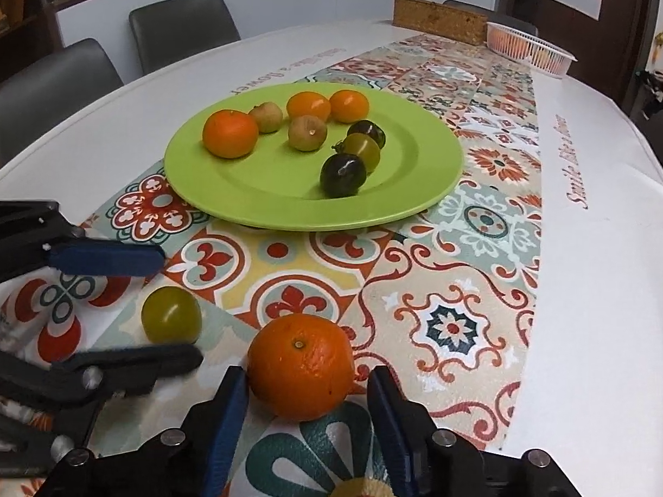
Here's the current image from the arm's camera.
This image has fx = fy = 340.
Reading the image from left to right, which do you come to first, the green fruit at [171, 317] or the orange at [301, 359]?
(1) the green fruit (2) the orange

(1) the green fruit

For a viewer looking at a mirror reflection of this photo, which item sits on the left-hand side, the orange at [301, 359] or the green fruit at [171, 317]?
(1) the green fruit (2) the orange

(2) the orange

